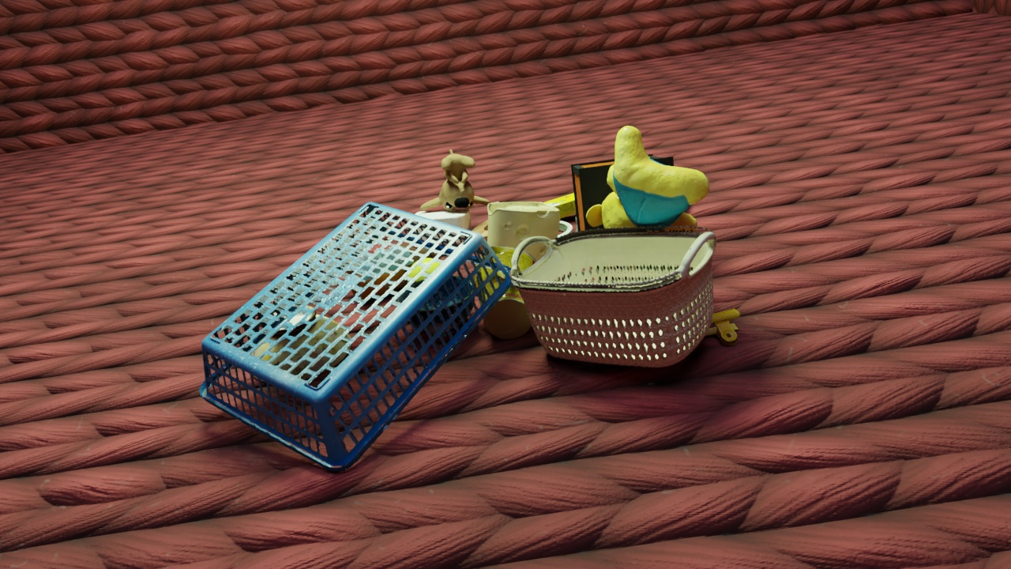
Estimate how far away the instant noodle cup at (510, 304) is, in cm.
102.3
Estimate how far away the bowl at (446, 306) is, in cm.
103.8
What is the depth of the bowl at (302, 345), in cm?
101.7
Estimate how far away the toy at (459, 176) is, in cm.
134.3
